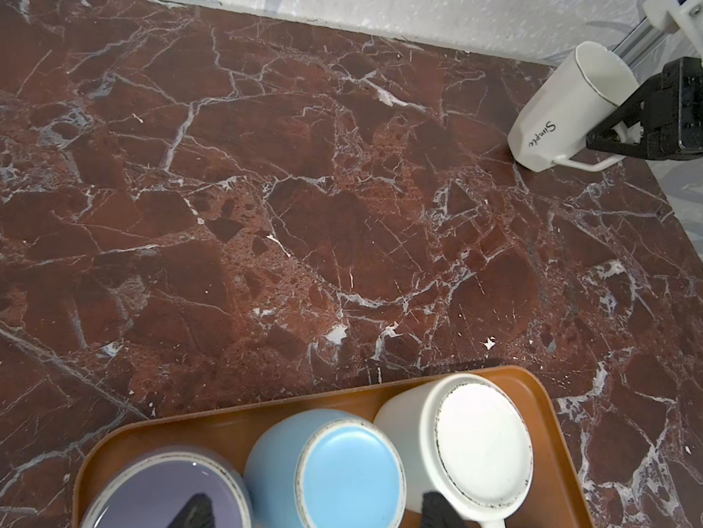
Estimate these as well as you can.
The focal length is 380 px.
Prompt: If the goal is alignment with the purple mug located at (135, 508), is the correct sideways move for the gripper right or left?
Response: left

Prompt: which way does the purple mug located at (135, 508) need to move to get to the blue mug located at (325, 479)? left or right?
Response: right

